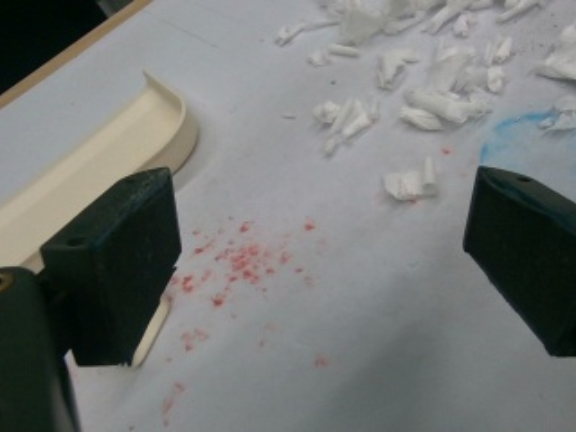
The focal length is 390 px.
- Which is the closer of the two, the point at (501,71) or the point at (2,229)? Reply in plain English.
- Looks like the point at (501,71).
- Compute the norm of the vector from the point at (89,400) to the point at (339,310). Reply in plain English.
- The distance is about 10.9 cm.
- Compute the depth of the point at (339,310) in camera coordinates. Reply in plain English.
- Estimated at 14.5 cm.
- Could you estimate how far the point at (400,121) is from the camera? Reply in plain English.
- It's roughly 18.7 cm from the lens.
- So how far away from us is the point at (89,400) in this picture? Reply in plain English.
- The depth is 16.0 cm.
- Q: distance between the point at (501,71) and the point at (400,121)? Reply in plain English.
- About 5.2 cm, straight-line.
